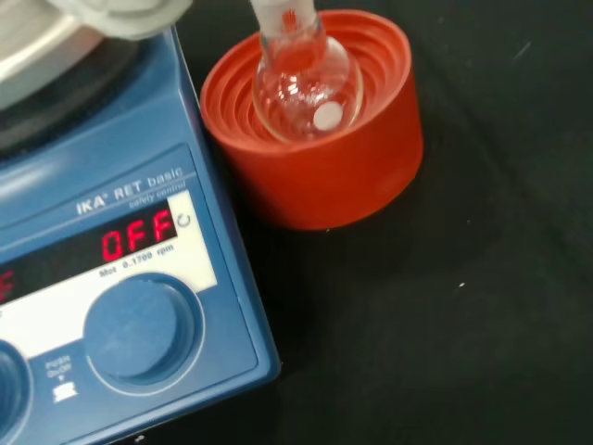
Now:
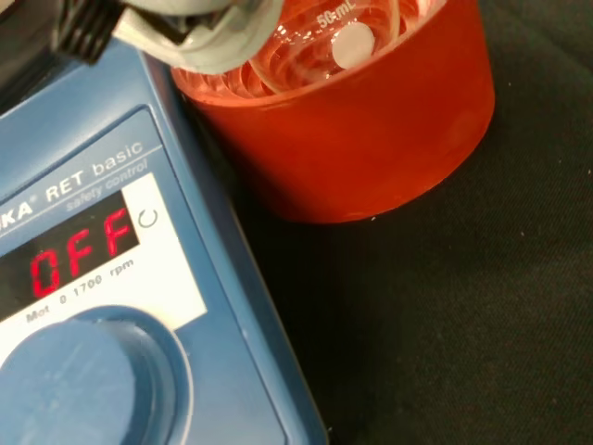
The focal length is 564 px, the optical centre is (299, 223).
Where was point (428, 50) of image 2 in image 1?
[375, 131]
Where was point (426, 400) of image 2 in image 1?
[343, 352]
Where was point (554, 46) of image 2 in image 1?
[470, 124]
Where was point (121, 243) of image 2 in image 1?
[165, 233]
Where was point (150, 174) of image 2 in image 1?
[187, 191]
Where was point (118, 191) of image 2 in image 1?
[164, 199]
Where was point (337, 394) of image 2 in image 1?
[289, 344]
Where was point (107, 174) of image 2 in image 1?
[157, 187]
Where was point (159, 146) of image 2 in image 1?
[194, 173]
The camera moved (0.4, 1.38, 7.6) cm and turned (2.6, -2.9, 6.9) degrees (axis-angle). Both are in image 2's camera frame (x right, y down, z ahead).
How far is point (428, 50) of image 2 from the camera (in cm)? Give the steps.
Match in image 1: (375, 131)
Lens distortion: small
Without the rotation = (375, 131) rotated by (-2.6, 2.9, -6.9) degrees = (393, 146)
Disparity in y = 146 − 50 = 96 px
Pixels from centre = 146 − 223 = -77 px
Depth = (focal length × move down − pixels from centre × move ahead) ÷ disparity = (564 × 1.38 − (-77) × 7.6) ÷ 96 = (778.32 − (-585.2)) ÷ 96 = 1363.52 ÷ 96 = 14.2 cm
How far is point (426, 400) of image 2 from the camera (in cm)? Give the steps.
Match in image 1: (343, 352)
Lens distortion: small
Without the rotation = (343, 352) rotated by (-2.6, 2.9, -6.9) degrees = (390, 372)
Disparity in x = 390 − 426 = -36 px
Pixels from centre = 390 − 299 = 91 px
Depth = (focal length × move right − pixels from centre × move ahead) ÷ disparity = (564 × 0.4 − 91 × 7.6) ÷ (-36) = (225.6 − 691.6) ÷ (-36) = -466 ÷ (-36) = 12.9 cm
